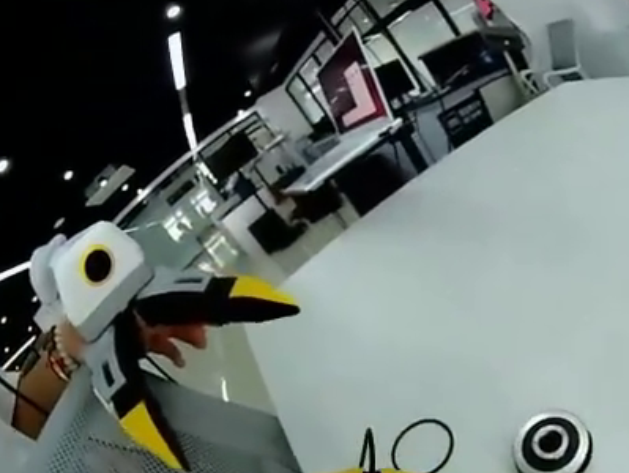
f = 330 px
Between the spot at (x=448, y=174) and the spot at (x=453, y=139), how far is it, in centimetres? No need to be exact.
152 centimetres

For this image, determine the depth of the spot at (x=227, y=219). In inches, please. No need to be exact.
137 inches

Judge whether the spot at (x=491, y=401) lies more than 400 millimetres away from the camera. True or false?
false

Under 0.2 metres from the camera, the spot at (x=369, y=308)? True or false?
false

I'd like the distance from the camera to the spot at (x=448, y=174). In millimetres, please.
569 millimetres

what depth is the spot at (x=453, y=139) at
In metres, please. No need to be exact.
1.87 metres

